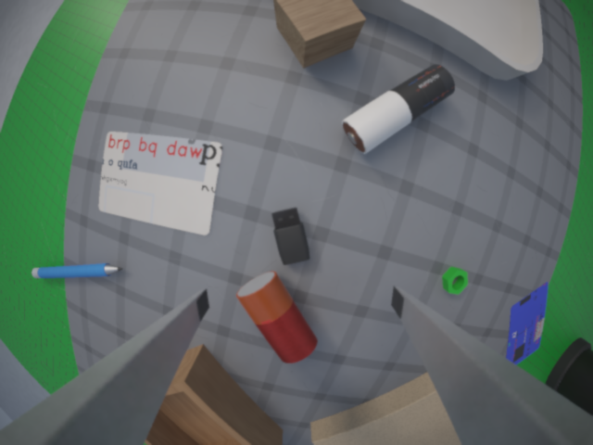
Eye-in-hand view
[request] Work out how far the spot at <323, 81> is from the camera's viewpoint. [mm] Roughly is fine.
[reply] About 134 millimeters
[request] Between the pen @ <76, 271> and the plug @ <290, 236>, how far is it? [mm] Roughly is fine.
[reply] About 162 millimeters
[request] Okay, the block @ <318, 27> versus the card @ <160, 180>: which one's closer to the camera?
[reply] The block
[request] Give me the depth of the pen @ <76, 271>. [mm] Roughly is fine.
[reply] About 144 millimeters
